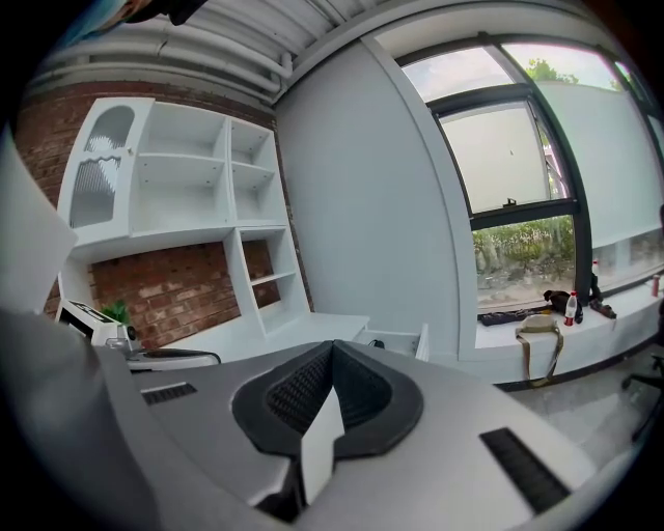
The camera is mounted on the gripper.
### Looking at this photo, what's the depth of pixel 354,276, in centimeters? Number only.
102.6

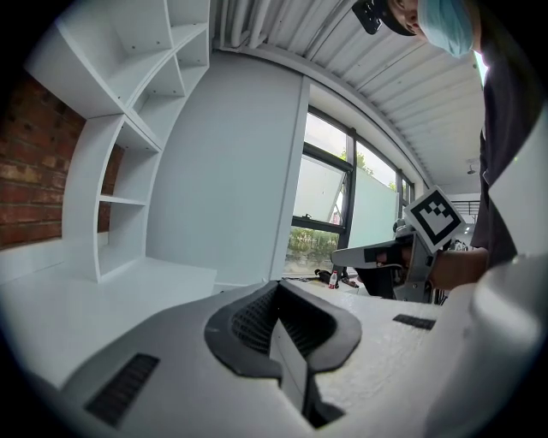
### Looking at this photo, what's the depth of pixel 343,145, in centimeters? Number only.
165.9

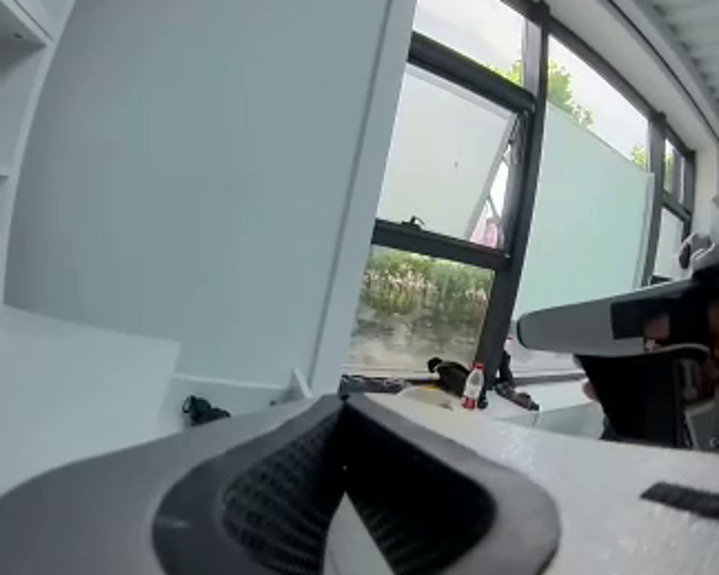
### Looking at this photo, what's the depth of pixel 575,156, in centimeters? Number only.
185.7

